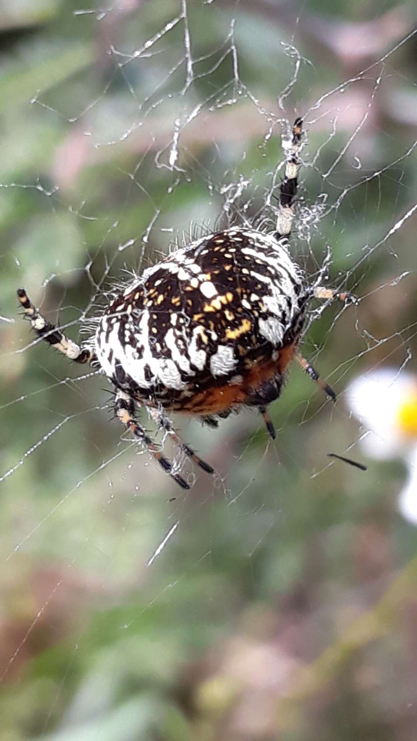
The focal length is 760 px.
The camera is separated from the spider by 0.051 metres.
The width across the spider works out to 0.014 metres.
